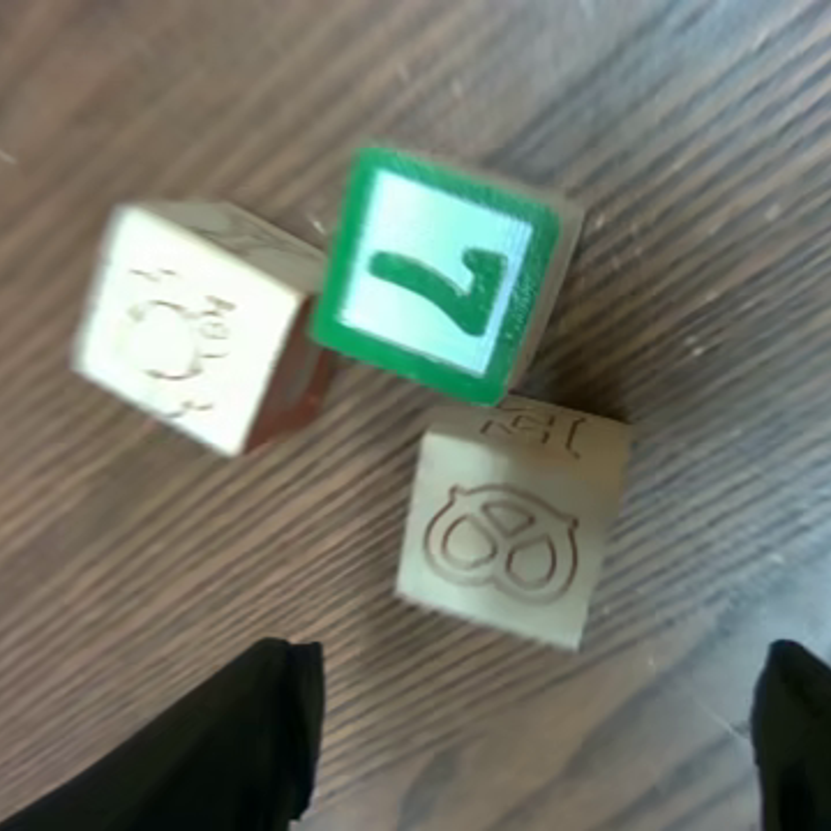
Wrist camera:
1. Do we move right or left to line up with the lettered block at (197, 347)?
Left
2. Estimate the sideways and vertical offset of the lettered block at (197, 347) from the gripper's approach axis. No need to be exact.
Left 5 cm and up 3 cm
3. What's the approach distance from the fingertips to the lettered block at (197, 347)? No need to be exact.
Approximately 4 cm
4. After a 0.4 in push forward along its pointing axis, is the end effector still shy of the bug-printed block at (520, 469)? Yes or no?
Yes
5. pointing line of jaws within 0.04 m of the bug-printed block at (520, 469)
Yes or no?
Yes
